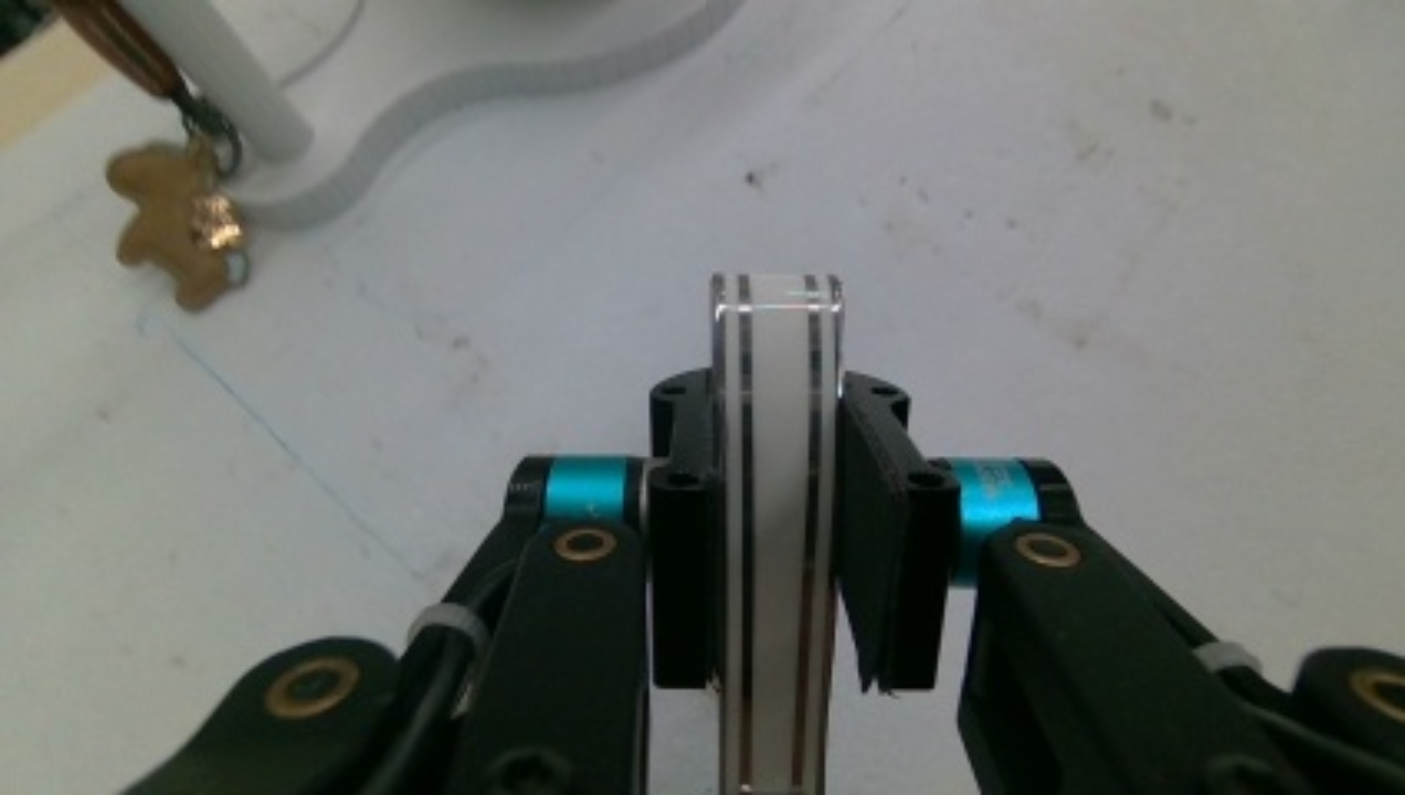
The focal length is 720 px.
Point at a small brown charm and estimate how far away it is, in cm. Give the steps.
Pixel: (183, 236)
Edges: (151, 148), (199, 306)
Apparent size = sqrt((199 - 151)^2 + (306 - 148)^2) = 165 px
True size: about 5.5 cm
Distance from the camera = focal length * true size / apparent size = 720 * 5.5 / 165 = 24.0 cm
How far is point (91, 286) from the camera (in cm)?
25.6
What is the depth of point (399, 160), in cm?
26.7
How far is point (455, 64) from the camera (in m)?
0.265
